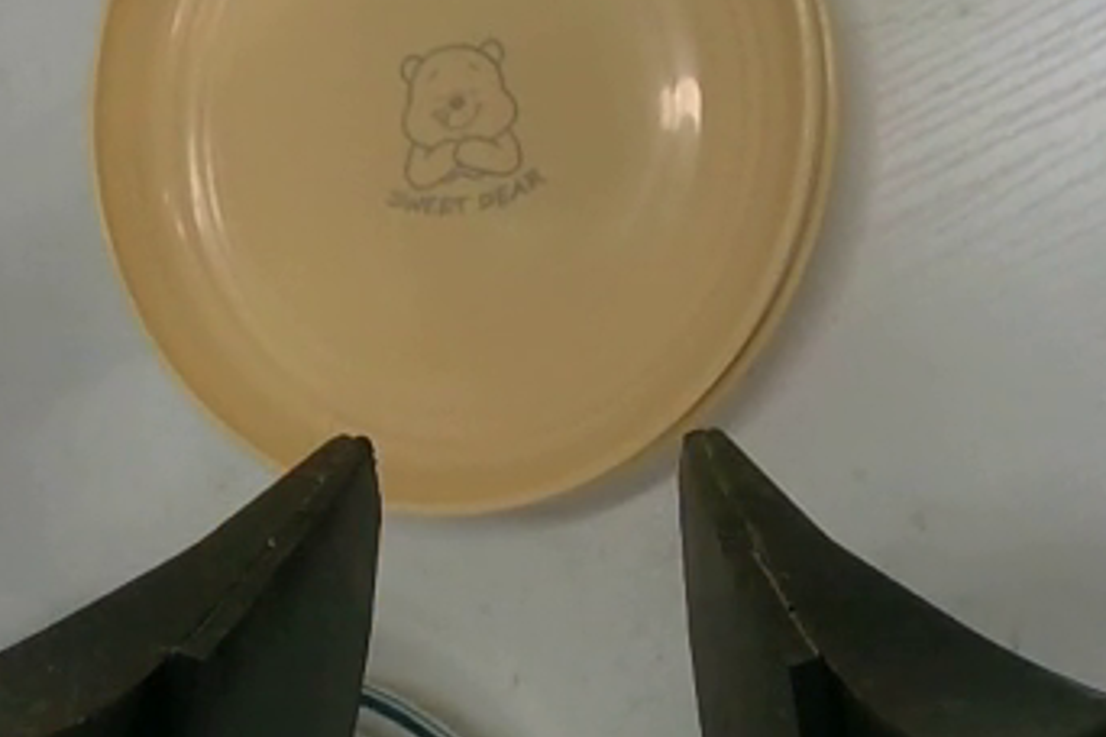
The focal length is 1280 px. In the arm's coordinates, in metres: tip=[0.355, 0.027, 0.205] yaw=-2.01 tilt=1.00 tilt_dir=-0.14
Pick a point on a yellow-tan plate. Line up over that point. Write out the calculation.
Yellow-tan plate: pixel (460, 98)
Where the gripper would land: (865, 409)
Offset right in the image ~ -0.101 m
Offset up in the image ~ 0.083 m
Image right, in the arm's axes = (cos(yaw), sin(yaw)) = (cos(-2.01), sin(-2.01)) = (-0.425, -0.905)
Image up, in the arm's axes = (-sin(yaw), cos(yaw)) = (0.905, -0.425)
Move = offset right * image right + offset up * image up = -0.101 * (-0.425, -0.905) + 0.083 * (0.905, -0.425) = (0.118, 0.056) m
Target = tip + move = (0.355, 0.027) + (0.118, 0.056) = (0.473, 0.083) m
Length of the move = sqrt(0.118**2 + 0.056**2) = 0.131 m
Already lined up (within 0.02 m)? 0.131 >= 0.02, so no
